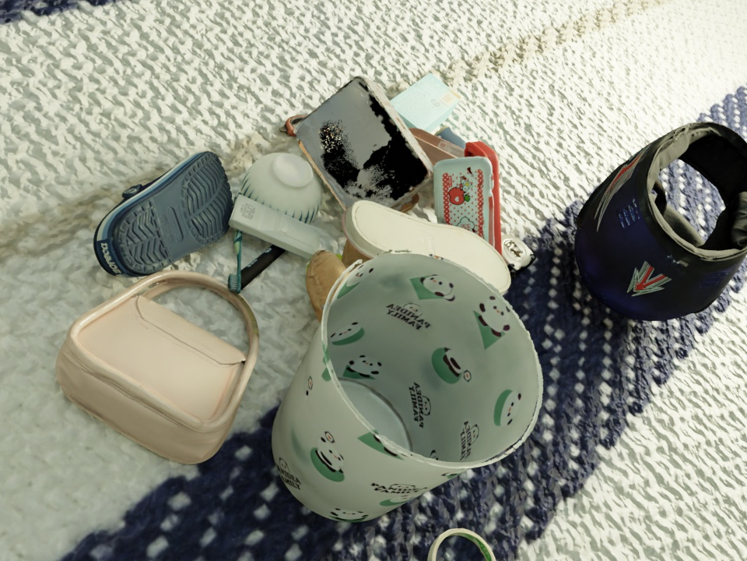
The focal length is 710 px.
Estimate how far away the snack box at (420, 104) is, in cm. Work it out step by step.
Edges: (444, 83), (407, 126)
Actual size ≈ 9.7 cm
Size in the image = √((444 - 407)² + (126 - 83)²) = 57 px
Depth = focal length × actual size / size in the image = 710 × 9.7 / 57 = 120.8 cm
